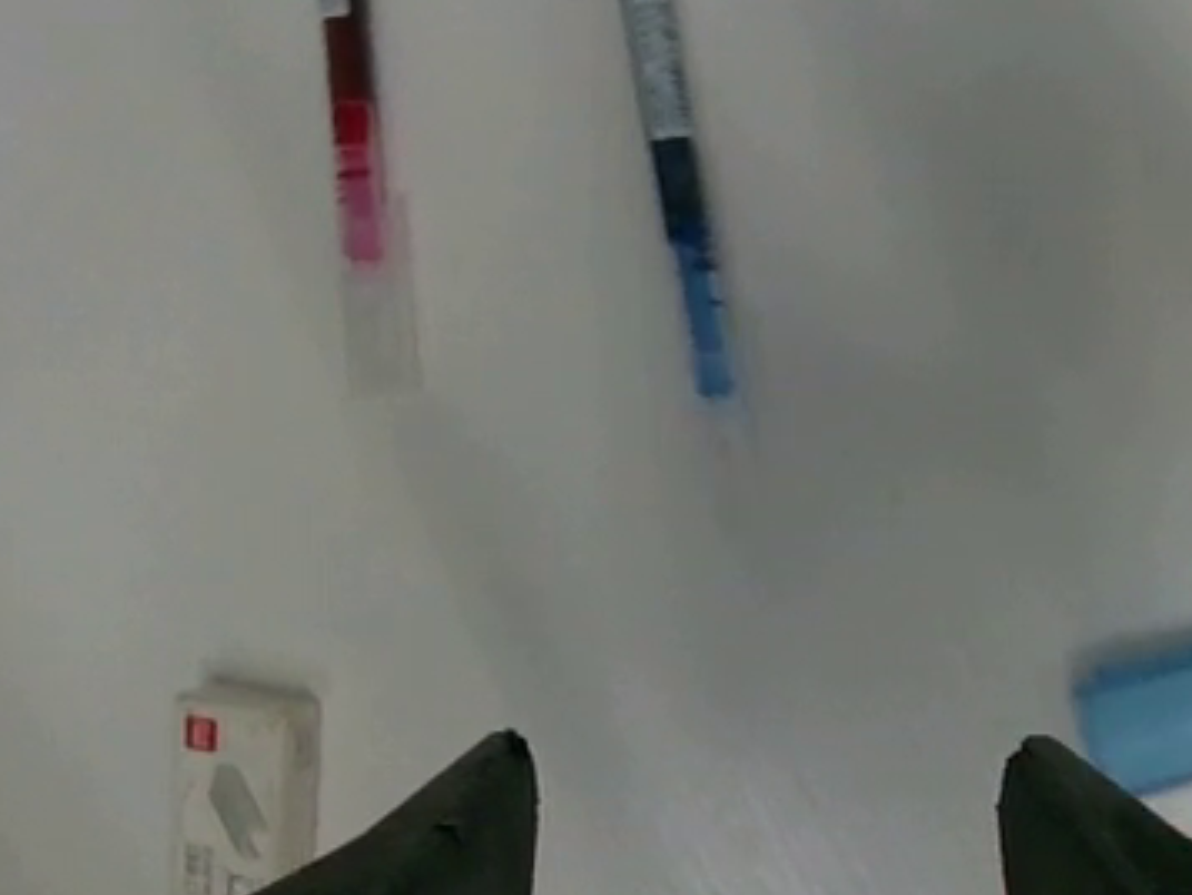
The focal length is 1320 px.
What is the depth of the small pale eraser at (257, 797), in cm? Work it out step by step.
Actual size ≈ 3.4 cm
Edge pixels: (174, 794), (318, 800)
Size in the image = √((318 - 174)² + (800 - 794)²) = 144 px
Distance from the camera = focal length · actual size / size in the image = 1320 · 3.4 / 144 = 31.2 cm
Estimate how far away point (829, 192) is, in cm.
27.0
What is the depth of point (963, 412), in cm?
26.9
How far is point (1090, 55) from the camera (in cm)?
25.4
